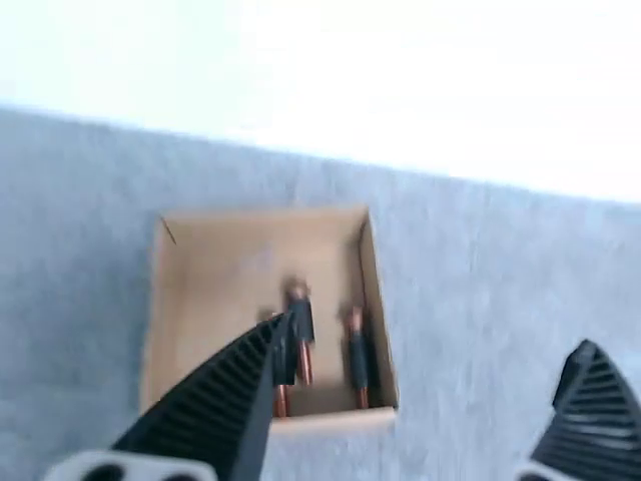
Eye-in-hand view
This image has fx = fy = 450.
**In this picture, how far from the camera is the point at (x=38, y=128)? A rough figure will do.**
43cm.

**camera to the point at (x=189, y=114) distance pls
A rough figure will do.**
42cm.

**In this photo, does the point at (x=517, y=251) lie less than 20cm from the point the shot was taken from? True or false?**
False.

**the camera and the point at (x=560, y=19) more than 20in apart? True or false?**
False.

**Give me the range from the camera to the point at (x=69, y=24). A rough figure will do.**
35cm.

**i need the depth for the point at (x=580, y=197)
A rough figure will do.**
42cm.

